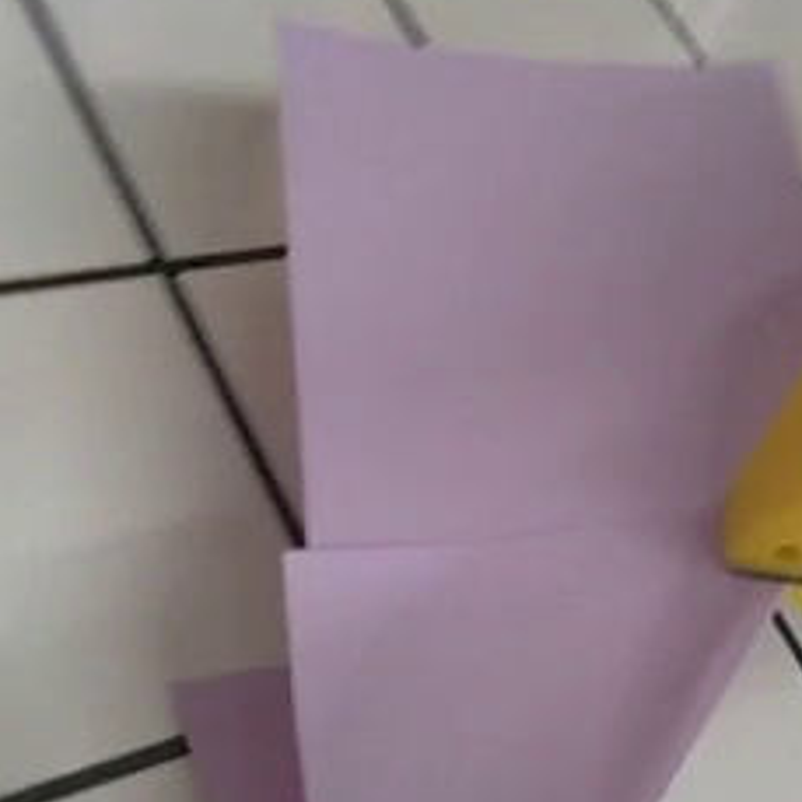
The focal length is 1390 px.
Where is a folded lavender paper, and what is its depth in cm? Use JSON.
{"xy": [509, 695], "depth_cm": 22.5}
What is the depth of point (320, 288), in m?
0.250
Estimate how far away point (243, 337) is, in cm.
28.9
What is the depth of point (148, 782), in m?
0.229
